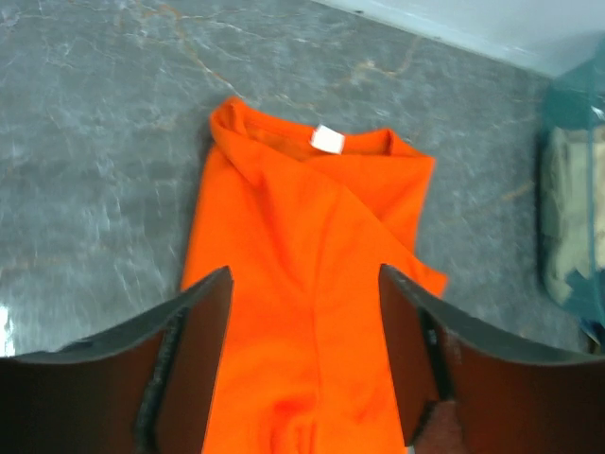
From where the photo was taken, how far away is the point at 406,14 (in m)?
0.364

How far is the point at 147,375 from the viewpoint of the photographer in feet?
0.235

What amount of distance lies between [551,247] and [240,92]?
40.3 centimetres

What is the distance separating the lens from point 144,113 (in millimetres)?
245

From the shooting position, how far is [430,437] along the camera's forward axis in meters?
0.088

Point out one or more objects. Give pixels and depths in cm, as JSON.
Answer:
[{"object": "orange cloth", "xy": [302, 284], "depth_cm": 27.7}]

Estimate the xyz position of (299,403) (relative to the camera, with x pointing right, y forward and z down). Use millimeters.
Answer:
(-6, 261, 124)

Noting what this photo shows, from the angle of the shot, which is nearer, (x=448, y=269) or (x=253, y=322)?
(x=253, y=322)

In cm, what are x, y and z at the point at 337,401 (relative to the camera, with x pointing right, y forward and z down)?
(2.2, 28.3, 13.3)

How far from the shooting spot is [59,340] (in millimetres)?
218

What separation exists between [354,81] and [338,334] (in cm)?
22.0

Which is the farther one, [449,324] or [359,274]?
[359,274]

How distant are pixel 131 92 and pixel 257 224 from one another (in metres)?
0.120

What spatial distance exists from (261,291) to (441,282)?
0.174 m

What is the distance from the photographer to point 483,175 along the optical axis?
41.9 cm

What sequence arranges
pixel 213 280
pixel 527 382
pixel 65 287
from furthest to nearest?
pixel 65 287 → pixel 213 280 → pixel 527 382

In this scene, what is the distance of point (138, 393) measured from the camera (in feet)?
0.222

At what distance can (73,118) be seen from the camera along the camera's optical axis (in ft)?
0.739
